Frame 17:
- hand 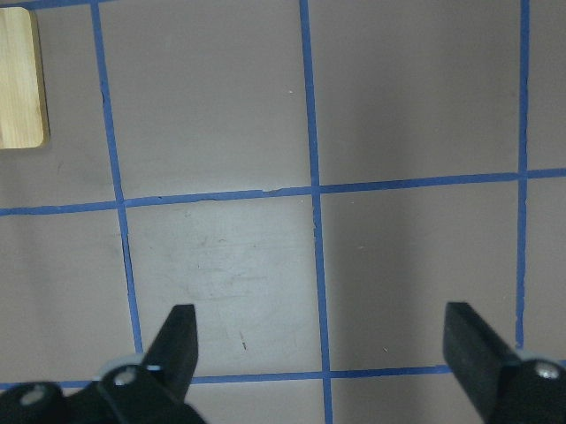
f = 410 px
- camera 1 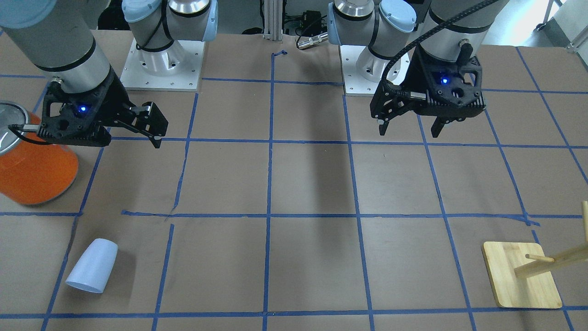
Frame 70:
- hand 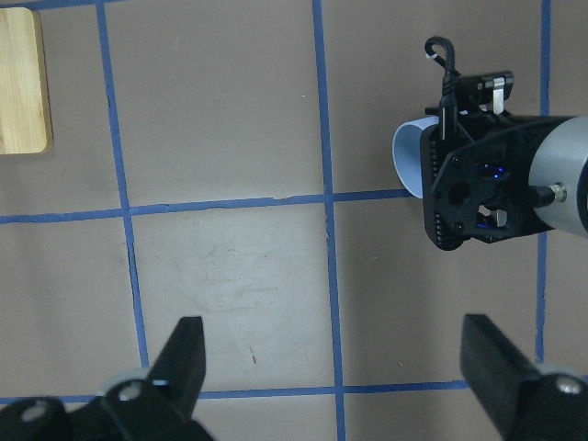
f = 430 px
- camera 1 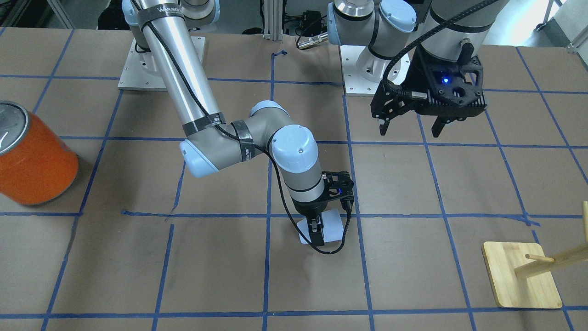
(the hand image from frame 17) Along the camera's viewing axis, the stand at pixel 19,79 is 0.476 metres out.
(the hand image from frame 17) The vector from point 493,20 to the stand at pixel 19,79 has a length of 0.539 metres.
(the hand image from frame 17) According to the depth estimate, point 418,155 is 0.476 metres from the camera.
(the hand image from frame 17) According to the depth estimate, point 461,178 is 0.478 metres from the camera.
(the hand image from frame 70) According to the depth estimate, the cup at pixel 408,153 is 0.443 metres from the camera.
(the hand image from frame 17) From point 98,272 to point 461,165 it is 0.457 metres.
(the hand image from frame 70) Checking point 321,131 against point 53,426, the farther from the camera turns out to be point 321,131.
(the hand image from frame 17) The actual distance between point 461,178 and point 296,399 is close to 0.342 metres.
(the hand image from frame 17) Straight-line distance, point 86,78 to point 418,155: 0.396 metres.
